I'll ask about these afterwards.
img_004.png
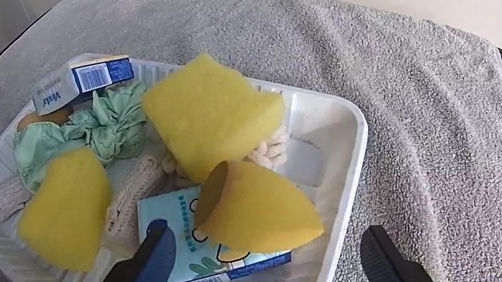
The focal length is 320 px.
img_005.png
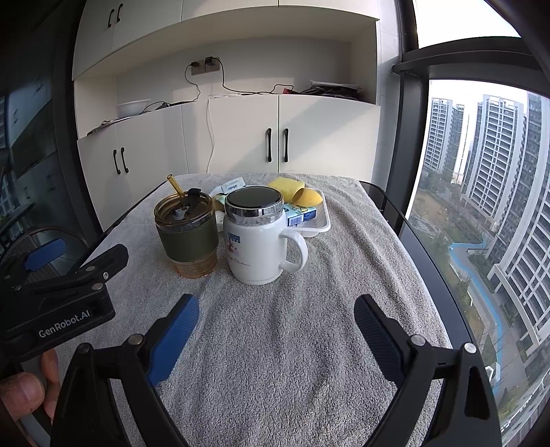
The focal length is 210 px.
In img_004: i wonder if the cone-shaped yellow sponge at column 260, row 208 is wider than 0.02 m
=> Yes
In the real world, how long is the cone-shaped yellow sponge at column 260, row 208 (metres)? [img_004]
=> Probably 0.053 m.
